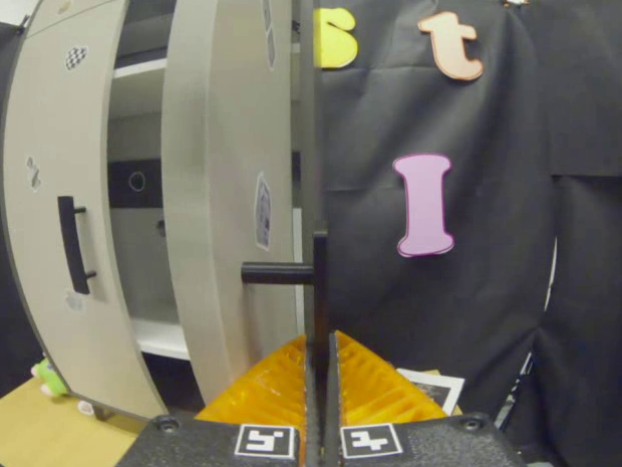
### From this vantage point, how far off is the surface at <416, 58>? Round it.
About 0.31 m

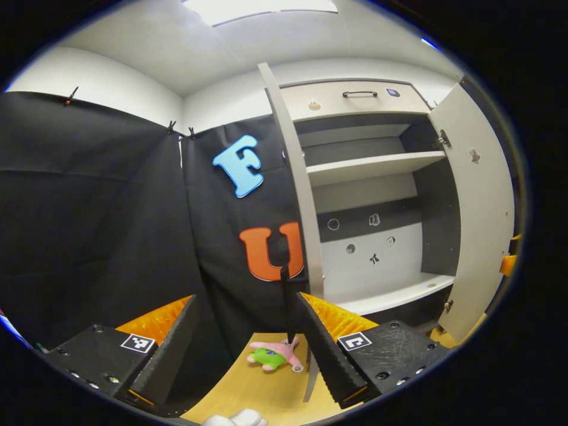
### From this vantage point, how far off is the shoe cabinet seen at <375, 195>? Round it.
About 0.32 m

